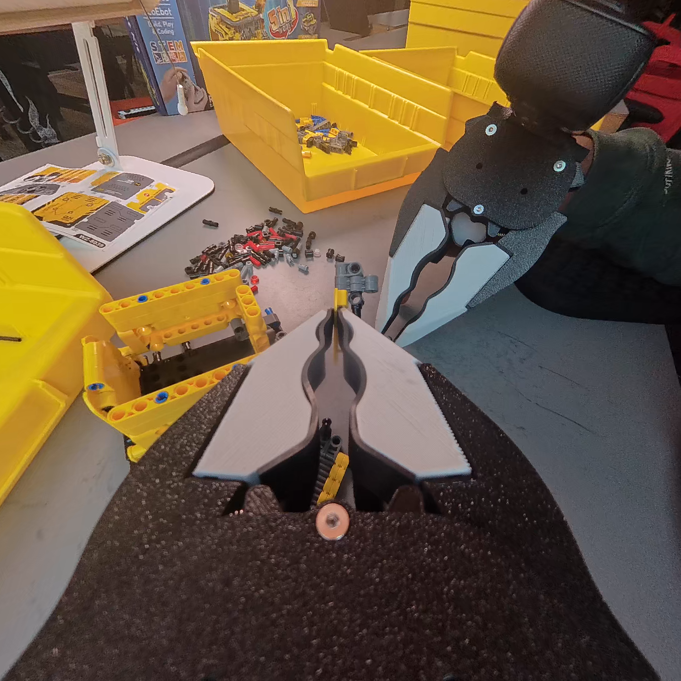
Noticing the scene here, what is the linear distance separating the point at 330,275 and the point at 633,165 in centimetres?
23.6

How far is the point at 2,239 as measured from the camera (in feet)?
0.503

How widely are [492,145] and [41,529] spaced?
325mm

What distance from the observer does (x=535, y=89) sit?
0.100 meters

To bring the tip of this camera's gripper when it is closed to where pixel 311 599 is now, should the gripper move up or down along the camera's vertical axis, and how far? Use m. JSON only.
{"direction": "down", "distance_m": 0.053}

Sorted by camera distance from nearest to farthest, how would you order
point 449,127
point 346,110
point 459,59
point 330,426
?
1. point 330,426
2. point 449,127
3. point 346,110
4. point 459,59

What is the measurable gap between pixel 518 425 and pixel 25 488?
0.996ft

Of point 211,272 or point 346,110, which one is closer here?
point 211,272

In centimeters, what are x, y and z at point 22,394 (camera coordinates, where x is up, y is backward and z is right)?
(-2.6, -13.9, -15.5)

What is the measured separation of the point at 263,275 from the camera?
0.899ft

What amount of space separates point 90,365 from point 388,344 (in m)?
0.131

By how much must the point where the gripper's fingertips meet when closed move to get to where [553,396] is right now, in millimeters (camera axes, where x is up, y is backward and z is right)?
(-57, -65, 162)

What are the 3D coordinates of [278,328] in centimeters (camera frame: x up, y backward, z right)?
(0.9, -20.6, -4.5)

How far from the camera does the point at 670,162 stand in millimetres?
202

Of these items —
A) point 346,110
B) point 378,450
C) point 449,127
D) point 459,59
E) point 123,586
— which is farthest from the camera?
point 459,59

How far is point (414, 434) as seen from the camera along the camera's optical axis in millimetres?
73

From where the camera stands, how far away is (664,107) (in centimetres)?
76.5

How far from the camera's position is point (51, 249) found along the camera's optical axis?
156 millimetres

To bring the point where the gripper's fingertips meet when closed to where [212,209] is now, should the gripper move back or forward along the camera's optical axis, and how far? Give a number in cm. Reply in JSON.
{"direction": "forward", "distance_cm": 18.0}

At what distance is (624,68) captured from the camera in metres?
0.087

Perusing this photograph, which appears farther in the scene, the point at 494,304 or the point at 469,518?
the point at 494,304

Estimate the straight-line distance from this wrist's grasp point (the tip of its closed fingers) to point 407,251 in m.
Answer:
0.084

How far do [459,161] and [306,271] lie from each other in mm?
156

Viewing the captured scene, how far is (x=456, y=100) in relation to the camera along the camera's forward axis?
0.334m

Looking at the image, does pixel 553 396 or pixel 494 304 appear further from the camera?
pixel 494 304

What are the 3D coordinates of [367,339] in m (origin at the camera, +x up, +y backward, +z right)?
(0.000, -0.109, 0.010)

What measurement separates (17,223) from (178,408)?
0.130 metres
